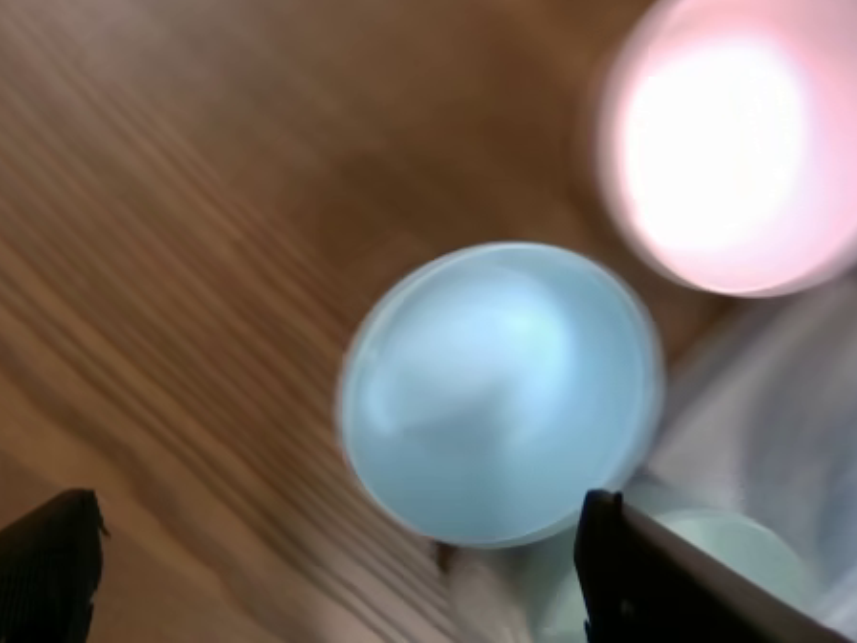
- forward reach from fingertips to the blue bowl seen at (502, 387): 16 centimetres.
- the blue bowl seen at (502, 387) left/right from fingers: 7 centimetres right.
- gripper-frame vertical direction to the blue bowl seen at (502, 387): Down.
